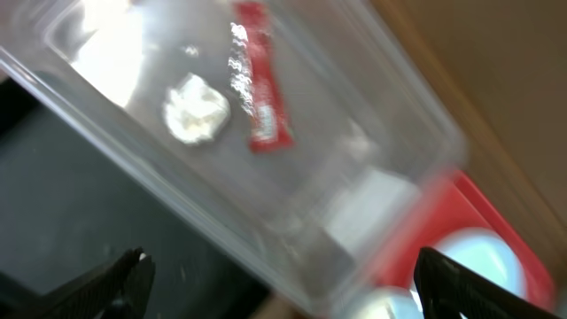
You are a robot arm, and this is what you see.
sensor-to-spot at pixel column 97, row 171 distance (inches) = 10.1
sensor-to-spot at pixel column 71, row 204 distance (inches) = 9.9
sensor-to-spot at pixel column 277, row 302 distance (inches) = 12.6
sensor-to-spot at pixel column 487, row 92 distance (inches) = 14.0
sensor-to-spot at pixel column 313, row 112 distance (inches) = 12.0
